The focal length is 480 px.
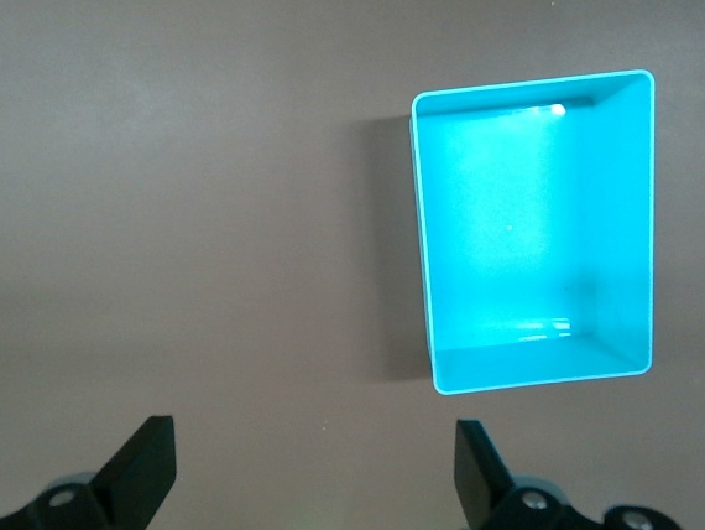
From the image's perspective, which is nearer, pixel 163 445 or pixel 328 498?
pixel 163 445

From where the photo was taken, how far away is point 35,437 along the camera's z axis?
2.140 ft

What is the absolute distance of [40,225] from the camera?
596 mm

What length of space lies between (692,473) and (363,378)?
483 mm

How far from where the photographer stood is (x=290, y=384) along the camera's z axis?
2.099 ft

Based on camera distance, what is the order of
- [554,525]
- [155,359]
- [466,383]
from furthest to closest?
1. [155,359]
2. [466,383]
3. [554,525]

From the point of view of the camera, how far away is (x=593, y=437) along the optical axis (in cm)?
65.8

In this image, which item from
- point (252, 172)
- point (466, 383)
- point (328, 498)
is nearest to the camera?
point (466, 383)

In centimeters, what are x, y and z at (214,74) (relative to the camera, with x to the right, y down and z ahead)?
(-16.4, -22.6, 56.3)

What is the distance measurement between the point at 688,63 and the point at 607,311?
1.023 ft

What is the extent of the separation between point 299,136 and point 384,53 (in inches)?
5.48

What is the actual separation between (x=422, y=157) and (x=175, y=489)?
0.56 meters

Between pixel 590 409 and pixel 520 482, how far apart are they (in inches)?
5.56

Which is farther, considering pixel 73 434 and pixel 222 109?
pixel 73 434

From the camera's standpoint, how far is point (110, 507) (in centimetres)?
11.4

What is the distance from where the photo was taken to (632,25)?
1.822 ft

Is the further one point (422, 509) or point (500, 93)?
point (422, 509)

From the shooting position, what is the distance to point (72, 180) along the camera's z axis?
23.04 inches

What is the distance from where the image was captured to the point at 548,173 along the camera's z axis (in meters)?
0.59

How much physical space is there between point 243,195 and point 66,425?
1.317 ft

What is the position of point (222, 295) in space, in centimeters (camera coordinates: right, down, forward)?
(-16.8, 3.9, 61.5)

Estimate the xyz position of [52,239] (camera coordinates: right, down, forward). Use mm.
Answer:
(-380, -32, 600)

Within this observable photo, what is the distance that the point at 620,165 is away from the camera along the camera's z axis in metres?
0.54
